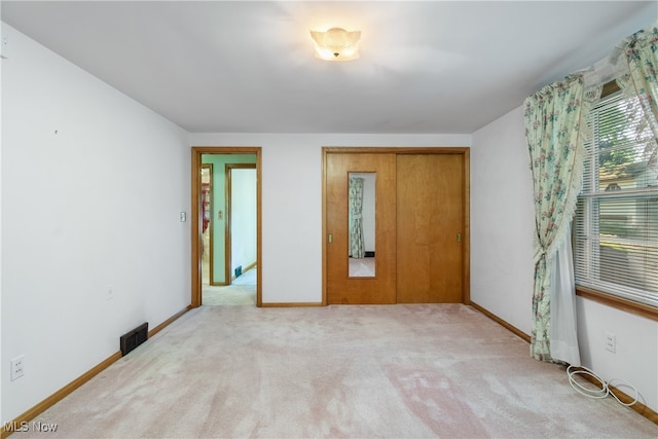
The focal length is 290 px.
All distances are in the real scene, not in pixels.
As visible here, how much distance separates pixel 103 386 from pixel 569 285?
3.48 m

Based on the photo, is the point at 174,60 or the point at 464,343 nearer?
the point at 174,60

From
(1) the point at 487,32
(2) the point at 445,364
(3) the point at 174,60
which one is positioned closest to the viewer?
(1) the point at 487,32

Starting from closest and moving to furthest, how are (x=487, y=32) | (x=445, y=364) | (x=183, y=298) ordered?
(x=487, y=32)
(x=445, y=364)
(x=183, y=298)

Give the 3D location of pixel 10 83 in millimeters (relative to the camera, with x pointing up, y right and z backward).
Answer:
(765, -1793, -1646)

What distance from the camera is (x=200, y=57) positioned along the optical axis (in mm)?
1930

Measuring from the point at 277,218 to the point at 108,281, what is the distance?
193 cm

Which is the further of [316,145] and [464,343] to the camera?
[316,145]

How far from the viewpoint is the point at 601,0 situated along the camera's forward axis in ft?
4.70

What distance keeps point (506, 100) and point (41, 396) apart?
4168 mm

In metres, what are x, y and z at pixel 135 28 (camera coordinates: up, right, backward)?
(1.07, -1.09, -1.64)

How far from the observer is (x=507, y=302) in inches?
123

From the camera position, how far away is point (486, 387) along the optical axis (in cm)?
206

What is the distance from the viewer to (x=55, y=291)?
1.91 meters

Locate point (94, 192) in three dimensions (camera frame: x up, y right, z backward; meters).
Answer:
(0.21, -1.81, -2.25)

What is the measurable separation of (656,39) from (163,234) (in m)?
4.07

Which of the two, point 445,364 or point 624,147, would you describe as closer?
point 624,147

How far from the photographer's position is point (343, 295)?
155 inches

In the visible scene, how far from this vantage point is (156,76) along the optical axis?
2.22m

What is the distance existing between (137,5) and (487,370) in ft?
10.7

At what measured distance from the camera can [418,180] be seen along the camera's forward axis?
13.1ft

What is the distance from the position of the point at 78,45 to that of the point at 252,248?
5.14 meters

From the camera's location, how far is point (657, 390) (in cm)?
170
